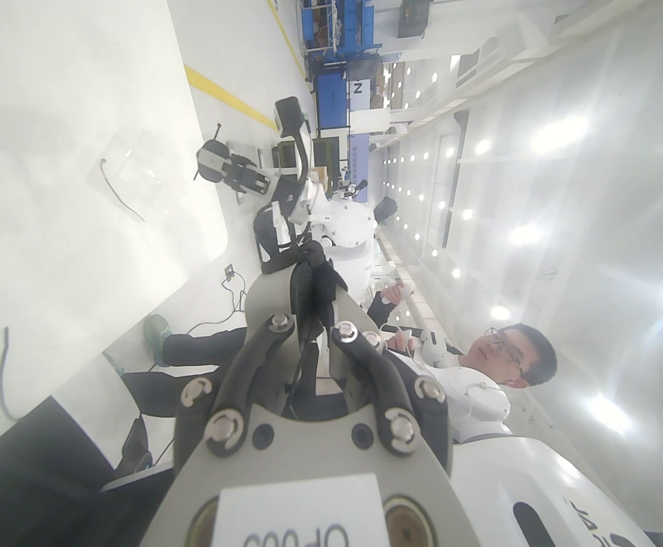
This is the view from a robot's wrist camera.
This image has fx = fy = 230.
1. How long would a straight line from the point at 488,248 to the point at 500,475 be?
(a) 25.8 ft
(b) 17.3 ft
b
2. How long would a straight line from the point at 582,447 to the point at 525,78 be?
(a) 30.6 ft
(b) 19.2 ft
b
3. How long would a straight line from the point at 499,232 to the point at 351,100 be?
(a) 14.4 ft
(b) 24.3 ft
a
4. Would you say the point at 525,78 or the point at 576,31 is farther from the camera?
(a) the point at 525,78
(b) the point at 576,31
a
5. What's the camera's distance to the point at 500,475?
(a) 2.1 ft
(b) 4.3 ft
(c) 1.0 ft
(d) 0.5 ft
c
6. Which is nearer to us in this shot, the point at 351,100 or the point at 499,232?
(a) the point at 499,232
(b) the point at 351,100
a
